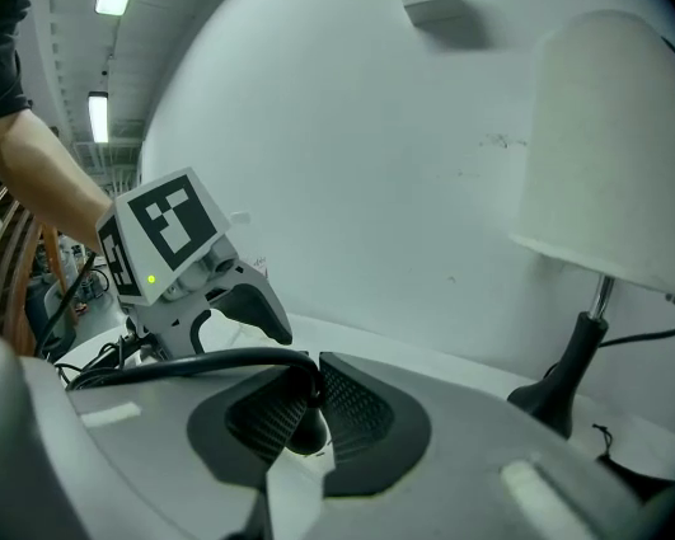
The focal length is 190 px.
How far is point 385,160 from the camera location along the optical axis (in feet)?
0.849

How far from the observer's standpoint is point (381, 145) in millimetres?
255

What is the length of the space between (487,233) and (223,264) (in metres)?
0.297

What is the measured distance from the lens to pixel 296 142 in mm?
331

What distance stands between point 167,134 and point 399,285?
1551 mm

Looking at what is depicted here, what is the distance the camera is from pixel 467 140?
195 mm

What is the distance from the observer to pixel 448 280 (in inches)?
10.05

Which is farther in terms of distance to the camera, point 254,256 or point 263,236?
point 263,236

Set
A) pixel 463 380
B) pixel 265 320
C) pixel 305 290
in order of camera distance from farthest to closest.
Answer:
pixel 305 290 > pixel 463 380 > pixel 265 320

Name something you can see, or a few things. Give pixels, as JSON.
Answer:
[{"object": "cord", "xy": [207, 364]}]

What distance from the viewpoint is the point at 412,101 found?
0.212 meters

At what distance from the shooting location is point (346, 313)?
36.3 centimetres

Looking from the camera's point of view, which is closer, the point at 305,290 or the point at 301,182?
the point at 301,182

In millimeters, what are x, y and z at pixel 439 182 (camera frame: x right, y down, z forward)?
(138, -115, 230)

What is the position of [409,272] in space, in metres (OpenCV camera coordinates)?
(0.109, 0.004, 0.283)

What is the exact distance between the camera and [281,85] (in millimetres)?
310

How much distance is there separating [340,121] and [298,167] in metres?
0.118

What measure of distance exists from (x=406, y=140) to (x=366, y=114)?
0.260ft
